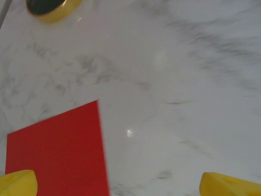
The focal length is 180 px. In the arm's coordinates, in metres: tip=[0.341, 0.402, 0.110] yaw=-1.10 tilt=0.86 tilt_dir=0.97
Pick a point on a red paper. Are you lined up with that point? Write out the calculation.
Red paper: at (58, 160)
Going straight down, the gripper lands at: (166, 174)
Gap right in the picture ≈ -0.145 m
Gap up in the picture ≈ 0.014 m
Picture right, in the arm's axes = (cos(yaw), sin(yaw)) = (cos(-1.10), sin(-1.10)) = (0.454, -0.891)
Picture up, in the arm's axes = (-sin(yaw), cos(yaw)) = (0.891, 0.454)
Move = gap right × picture right + gap up × picture up = -0.145 × (0.454, -0.891) + 0.014 × (0.891, 0.454) = (-0.053, 0.136) m
Goal = tip + move = (0.341, 0.402) + (-0.053, 0.136) = (0.288, 0.538) m
Length of the move = √((-0.053)² + 0.136²) = 0.146 m
Lined up (within 0.02 m)? 0.146 ≥ 0.02, so no
